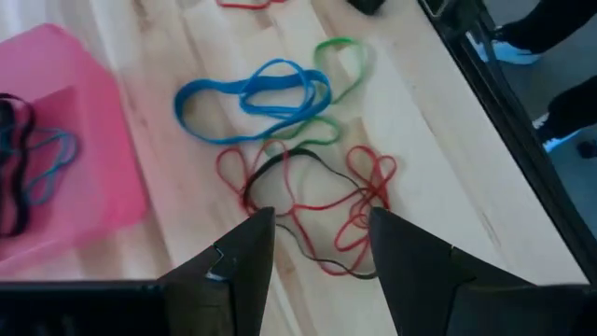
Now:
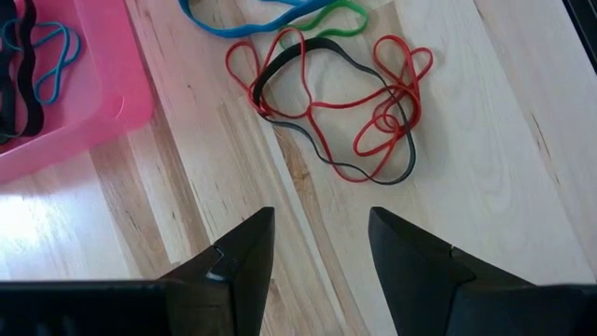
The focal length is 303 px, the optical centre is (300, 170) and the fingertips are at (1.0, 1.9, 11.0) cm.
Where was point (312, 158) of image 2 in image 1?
[297, 254]
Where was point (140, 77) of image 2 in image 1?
[134, 181]
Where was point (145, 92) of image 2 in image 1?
[137, 193]
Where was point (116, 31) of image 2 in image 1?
[115, 140]
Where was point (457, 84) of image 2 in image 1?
[418, 185]
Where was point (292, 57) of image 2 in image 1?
[275, 162]
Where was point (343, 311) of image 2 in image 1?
out of view
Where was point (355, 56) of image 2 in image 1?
[331, 163]
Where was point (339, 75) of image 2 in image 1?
[317, 178]
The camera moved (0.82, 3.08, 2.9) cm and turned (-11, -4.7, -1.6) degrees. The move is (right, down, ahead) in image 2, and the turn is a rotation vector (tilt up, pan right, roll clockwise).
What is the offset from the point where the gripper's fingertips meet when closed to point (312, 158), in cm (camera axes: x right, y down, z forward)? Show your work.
Match in image 1: (297, 254)
Lens distortion: small
Without the rotation = (297, 254) rotated by (11, 4.7, 1.6) degrees = (320, 194)
Disparity in y = 194 − 158 = 36 px
Pixels from centre = 194 − 170 = 24 px
Depth = (focal length × move down − pixels from centre × move ahead) ÷ disparity = (303 × 3.08 − 24 × 2.9) ÷ 36 = (933.24 − 69.6) ÷ 36 = 863.64 ÷ 36 = 24.0 cm
Right of the camera = (x − centre x) × depth ÷ focal length = (312 − 300) × 24.0 ÷ 303 = 1.0 cm
Down from the camera = (y − centre y) × depth ÷ focal length = (158 − 170) × 24.0 ÷ 303 = -1.0 cm
Offset = (right, down, depth) − fingertips = (1.0, -1.0, 24.0) − (1.0, 1.9, 11.0) = (0.0, -2.9, 13.0) cm
Between the fingers? no
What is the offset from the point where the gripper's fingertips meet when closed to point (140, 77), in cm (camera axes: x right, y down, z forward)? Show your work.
Match in image 1: (134, 181)
Lens distortion: small
Without the rotation = (134, 181) rotated by (11, 4.7, 1.6) degrees = (164, 119)
Disparity in y = 119 − 77 = 42 px
Pixels from centre = 119 − 170 = -51 px
Depth = (focal length × move down − pixels from centre × move ahead) ÷ disparity = (303 × 3.08 − (-51) × 2.9) ÷ 42 = (933.24 − (-147.9)) ÷ 42 = 1081.14 ÷ 42 = 25.7 cm
Right of the camera = (x − centre x) × depth ÷ focal length = (140 − 300) × 25.7 ÷ 303 = -13.6 cm
Down from the camera = (y − centre y) × depth ÷ focal length = (77 − 170) × 25.7 ÷ 303 = -7.9 cm
Offset = (right, down, depth) − fingertips = (-13.6, -7.9, 25.7) − (1.0, 1.9, 11.0) = (-14.6, -9.8, 14.7) cm
Between the fingers? no
